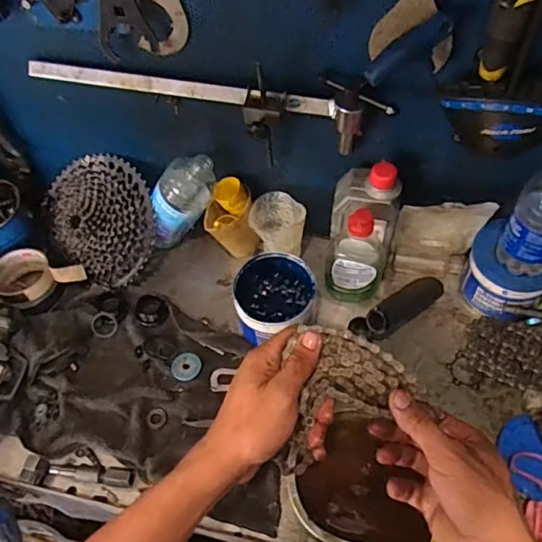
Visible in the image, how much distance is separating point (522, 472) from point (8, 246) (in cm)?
71.9

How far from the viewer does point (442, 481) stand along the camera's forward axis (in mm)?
391

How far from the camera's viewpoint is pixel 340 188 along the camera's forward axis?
2.120 ft

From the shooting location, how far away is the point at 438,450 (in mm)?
396

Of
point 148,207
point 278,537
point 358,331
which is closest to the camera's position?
point 278,537

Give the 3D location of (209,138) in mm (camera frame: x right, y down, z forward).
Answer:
(-79, -171, 663)

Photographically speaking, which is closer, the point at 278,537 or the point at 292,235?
the point at 278,537

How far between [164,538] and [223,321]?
0.368m

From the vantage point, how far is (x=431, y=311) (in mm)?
705

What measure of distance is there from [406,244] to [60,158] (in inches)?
20.23

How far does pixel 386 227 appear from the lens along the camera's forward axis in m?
0.650

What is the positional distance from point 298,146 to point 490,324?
1.114 feet

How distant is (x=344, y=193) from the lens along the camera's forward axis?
634mm

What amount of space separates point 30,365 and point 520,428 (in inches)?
23.54

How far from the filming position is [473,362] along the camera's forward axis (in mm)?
649

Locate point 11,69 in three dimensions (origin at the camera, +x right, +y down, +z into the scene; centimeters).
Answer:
(-32.9, -25.5, 65.5)

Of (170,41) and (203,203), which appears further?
(203,203)

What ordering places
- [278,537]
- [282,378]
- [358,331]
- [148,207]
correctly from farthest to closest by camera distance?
[148,207] > [358,331] > [278,537] > [282,378]

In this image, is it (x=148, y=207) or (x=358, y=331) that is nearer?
(x=358, y=331)

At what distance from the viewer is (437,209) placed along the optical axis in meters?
0.634

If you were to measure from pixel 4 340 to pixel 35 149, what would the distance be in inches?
11.11

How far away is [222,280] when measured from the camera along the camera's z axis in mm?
748

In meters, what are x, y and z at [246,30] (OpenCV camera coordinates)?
(-0.027, -0.255, 0.549)
